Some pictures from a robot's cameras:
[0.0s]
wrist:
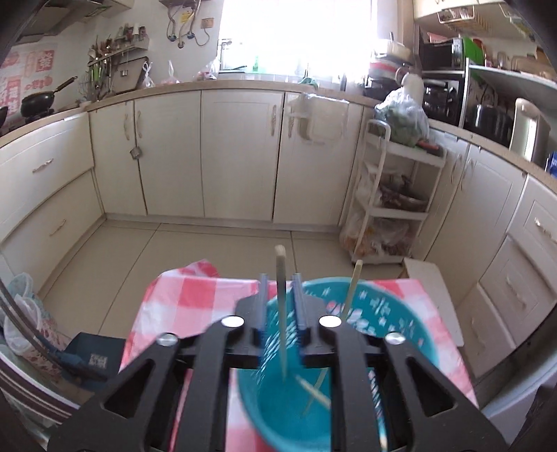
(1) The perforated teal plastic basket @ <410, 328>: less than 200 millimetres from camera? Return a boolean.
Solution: true
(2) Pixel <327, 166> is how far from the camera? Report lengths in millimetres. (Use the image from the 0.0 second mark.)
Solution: approximately 983 millimetres
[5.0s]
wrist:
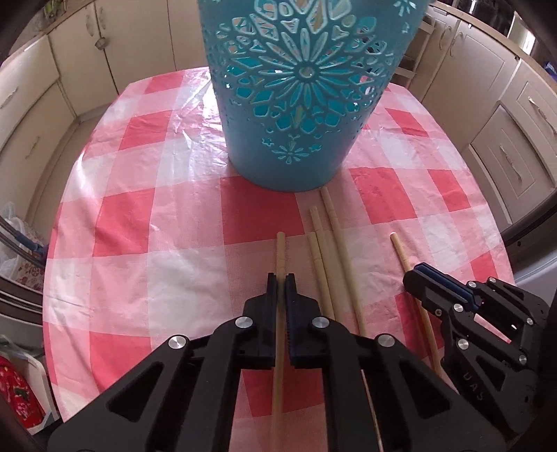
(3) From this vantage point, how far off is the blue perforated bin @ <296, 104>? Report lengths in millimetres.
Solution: approximately 86 millimetres
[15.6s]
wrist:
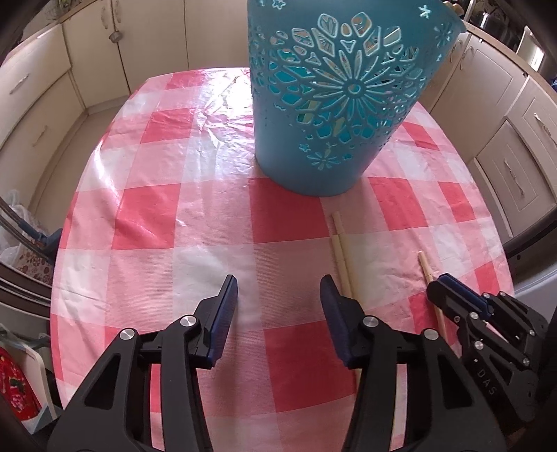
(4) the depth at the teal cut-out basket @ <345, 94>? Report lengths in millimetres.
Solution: approximately 80 millimetres
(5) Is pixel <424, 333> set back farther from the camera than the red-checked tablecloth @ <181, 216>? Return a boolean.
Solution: false
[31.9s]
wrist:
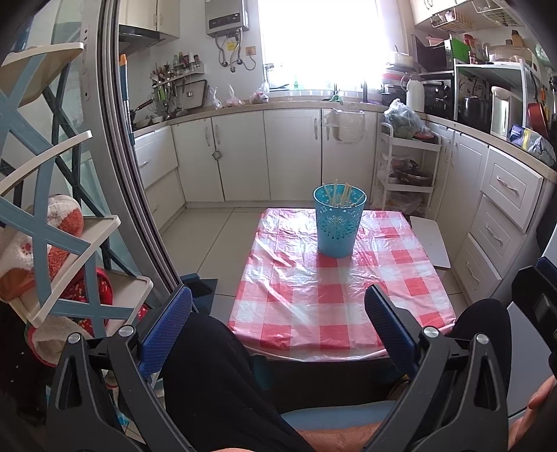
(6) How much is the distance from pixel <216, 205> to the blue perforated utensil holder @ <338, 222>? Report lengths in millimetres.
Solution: approximately 1394 millimetres
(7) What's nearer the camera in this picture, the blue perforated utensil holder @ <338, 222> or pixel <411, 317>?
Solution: pixel <411, 317>
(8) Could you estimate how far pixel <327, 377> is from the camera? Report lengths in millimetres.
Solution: approximately 614 millimetres
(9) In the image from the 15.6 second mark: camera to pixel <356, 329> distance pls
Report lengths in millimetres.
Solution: approximately 73 millimetres
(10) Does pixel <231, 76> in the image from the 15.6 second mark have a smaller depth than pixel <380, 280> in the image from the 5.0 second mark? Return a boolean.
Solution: false
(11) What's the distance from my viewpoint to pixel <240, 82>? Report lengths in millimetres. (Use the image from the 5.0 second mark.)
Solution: approximately 82 millimetres
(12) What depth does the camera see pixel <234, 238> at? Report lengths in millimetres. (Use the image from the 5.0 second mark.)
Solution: approximately 139 millimetres
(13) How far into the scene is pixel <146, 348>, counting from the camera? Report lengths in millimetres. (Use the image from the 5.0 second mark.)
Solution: approximately 98 millimetres
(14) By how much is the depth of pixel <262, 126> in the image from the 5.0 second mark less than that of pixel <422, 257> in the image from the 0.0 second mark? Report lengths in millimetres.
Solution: 793 millimetres
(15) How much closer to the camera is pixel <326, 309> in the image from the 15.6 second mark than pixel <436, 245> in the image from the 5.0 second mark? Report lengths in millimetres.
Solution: 48 millimetres
